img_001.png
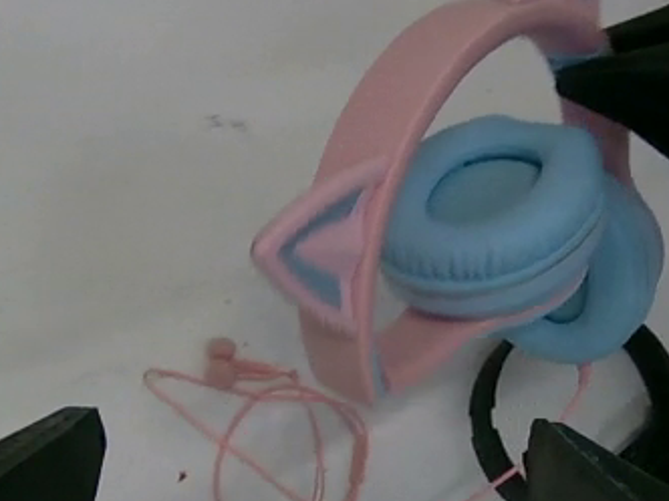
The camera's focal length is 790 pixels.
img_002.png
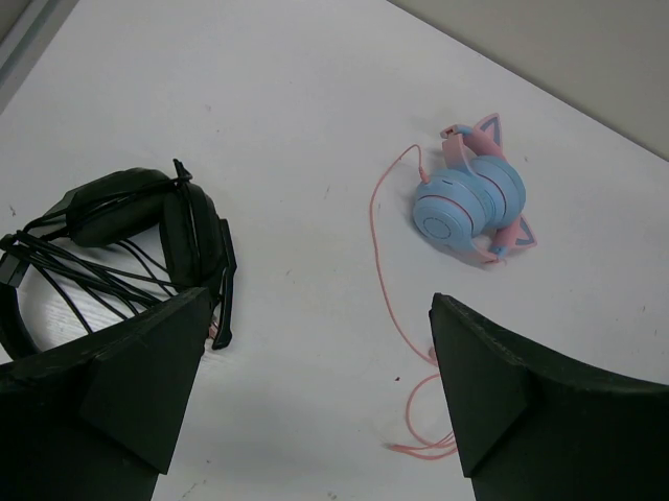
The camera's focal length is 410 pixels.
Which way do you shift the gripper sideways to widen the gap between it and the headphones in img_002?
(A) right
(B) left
B

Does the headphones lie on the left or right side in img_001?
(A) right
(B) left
A

